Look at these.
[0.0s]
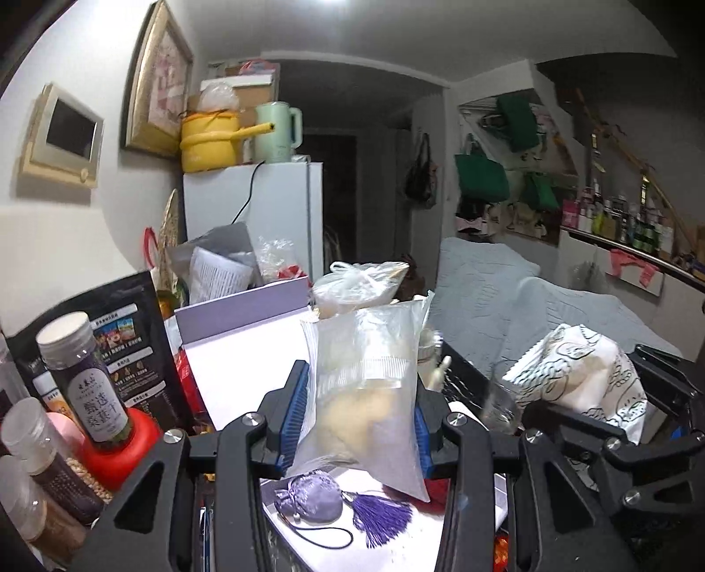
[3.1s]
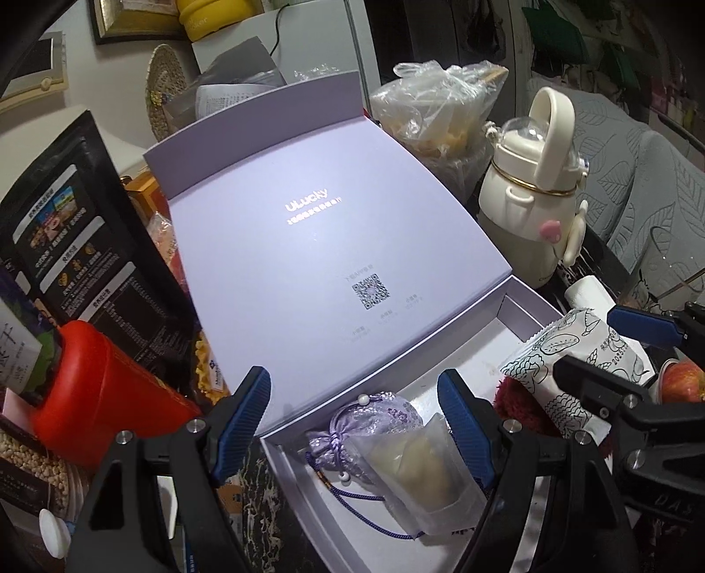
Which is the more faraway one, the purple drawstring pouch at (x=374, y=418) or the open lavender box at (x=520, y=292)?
The open lavender box
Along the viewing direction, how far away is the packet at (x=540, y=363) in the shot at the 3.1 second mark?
4.8 inches
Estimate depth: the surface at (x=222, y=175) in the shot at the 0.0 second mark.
31.0 inches
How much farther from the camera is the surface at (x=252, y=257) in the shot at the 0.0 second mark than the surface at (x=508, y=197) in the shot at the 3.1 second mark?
13.2 inches
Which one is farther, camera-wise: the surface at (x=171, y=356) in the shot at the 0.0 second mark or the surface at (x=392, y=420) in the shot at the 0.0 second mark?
The surface at (x=171, y=356) in the shot at the 0.0 second mark
